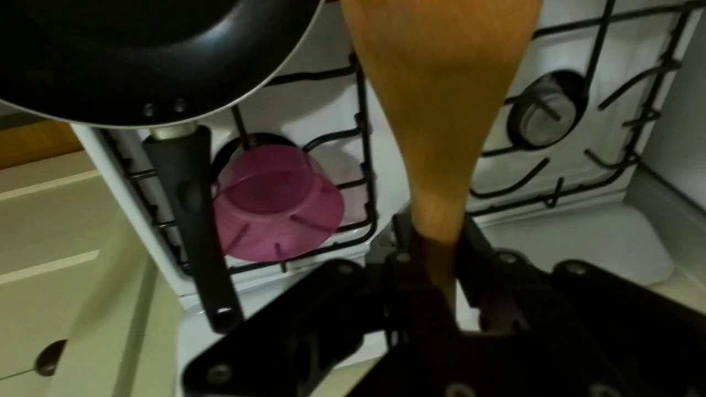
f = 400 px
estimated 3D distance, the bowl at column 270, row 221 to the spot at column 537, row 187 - 13.2 in
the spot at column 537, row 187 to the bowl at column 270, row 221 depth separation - 4.2 in
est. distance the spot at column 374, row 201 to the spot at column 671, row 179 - 14.0 in
